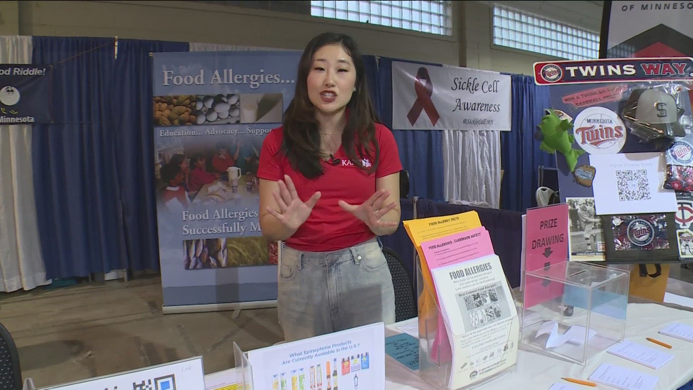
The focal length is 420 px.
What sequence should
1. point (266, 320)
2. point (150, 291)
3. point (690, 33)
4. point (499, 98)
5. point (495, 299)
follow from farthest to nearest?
point (499, 98)
point (150, 291)
point (266, 320)
point (690, 33)
point (495, 299)

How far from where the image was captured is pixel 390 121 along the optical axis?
16.7ft

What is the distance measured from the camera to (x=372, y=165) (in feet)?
3.56

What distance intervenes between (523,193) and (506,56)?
2272mm

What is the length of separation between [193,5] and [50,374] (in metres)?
3.71

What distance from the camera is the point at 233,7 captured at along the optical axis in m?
4.74

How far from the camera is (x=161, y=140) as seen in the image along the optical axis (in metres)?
3.19

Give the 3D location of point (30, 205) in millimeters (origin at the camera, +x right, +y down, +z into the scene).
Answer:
(-2841, 96, 3812)

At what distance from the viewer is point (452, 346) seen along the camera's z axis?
79cm

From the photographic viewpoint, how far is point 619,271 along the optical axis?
1084 mm

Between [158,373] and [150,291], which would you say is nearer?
[158,373]

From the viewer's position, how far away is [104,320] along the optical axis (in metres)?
3.23

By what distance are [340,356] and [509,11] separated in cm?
764

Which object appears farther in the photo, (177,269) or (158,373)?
(177,269)

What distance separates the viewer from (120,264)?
13.5 ft

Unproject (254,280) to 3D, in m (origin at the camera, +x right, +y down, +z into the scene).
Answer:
(-0.73, 0.68, 3.37)

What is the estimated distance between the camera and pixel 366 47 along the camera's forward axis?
5551mm

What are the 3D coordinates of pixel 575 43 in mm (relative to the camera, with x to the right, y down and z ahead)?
(4580, -3016, 8477)

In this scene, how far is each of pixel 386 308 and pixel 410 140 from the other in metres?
4.20

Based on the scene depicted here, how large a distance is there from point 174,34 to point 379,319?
14.4ft

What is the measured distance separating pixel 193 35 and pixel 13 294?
9.94ft

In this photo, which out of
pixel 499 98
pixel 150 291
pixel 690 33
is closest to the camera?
pixel 690 33

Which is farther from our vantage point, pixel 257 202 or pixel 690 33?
pixel 257 202
